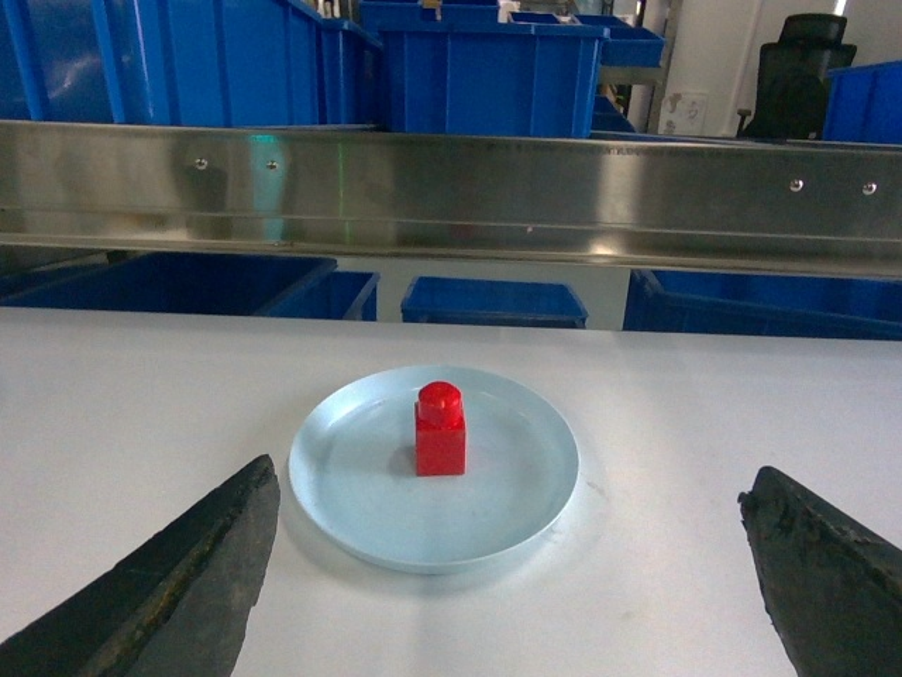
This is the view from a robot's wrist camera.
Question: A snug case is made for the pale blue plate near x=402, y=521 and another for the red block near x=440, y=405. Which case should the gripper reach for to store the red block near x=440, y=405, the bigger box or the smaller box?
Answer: the smaller box

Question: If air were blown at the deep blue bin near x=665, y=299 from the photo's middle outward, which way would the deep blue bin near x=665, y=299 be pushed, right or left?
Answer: right

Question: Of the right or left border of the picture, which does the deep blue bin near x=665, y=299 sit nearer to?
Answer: right

